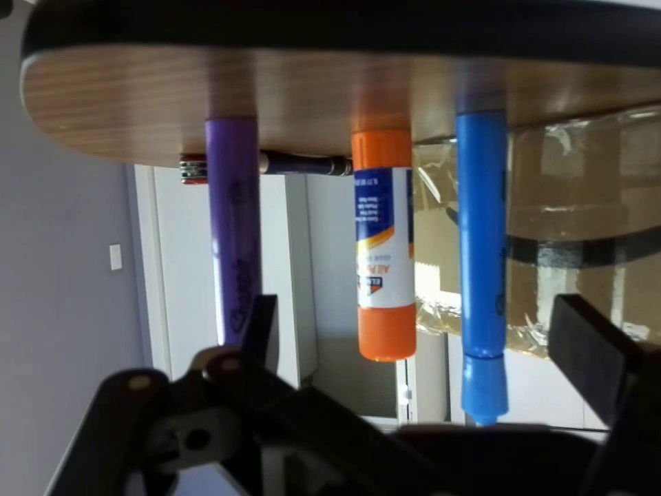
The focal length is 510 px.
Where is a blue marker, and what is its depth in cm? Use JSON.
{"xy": [483, 234], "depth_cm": 18.7}
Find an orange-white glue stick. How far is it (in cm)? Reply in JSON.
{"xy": [386, 241], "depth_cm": 22.2}
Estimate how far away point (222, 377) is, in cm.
10.8
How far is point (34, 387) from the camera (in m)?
1.902
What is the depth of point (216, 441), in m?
0.116
